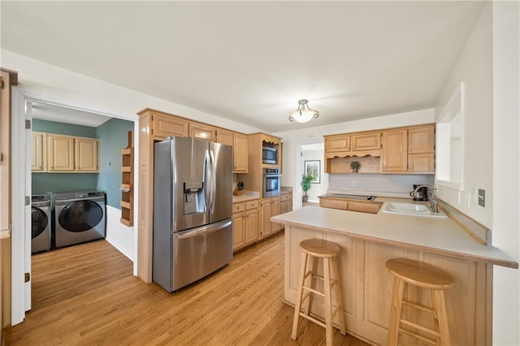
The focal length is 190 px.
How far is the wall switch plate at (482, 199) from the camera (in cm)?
127.9
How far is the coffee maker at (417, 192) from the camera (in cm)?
313.4
